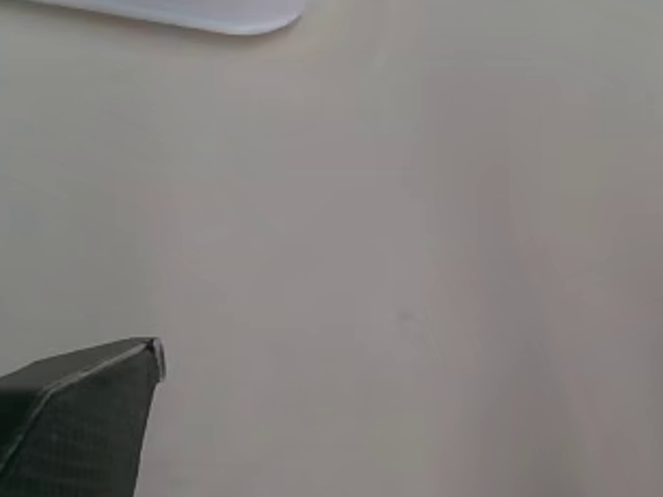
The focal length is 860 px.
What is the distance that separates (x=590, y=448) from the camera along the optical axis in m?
0.123

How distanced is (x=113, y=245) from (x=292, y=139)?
3.8cm

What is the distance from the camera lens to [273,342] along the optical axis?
0.127 metres

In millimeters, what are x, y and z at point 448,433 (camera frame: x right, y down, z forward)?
(17, 27, 122)

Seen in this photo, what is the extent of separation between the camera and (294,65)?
166 mm

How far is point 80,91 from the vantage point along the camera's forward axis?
153 millimetres

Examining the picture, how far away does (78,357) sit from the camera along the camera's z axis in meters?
0.093

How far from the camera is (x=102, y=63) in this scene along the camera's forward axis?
0.158 meters

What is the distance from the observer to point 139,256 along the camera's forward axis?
133 millimetres

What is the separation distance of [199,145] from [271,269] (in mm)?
28

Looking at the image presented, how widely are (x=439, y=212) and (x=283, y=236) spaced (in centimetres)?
2.8

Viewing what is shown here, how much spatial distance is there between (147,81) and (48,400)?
0.095 meters

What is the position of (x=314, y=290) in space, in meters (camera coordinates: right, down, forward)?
(-0.003, 0.007, 0.135)

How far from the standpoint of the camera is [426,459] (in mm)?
119

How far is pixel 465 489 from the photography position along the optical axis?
117 mm

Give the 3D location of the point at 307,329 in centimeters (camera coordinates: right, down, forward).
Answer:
(-0.3, 1.2, 13.0)

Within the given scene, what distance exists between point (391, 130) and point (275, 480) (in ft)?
0.238

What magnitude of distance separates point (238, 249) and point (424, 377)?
0.036 meters
